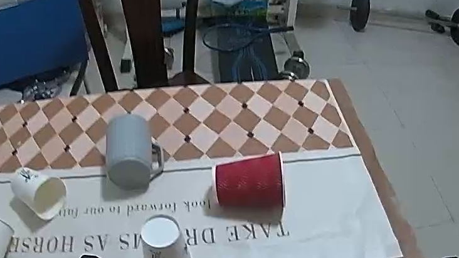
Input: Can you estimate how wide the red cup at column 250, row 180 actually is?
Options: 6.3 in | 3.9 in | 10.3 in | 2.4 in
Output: 3.9 in
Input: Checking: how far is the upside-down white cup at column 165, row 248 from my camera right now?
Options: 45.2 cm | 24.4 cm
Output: 45.2 cm
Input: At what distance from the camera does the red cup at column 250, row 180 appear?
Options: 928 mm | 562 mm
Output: 562 mm
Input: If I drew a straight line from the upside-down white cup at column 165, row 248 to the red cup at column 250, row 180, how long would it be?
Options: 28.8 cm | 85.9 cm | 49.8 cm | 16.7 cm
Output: 16.7 cm
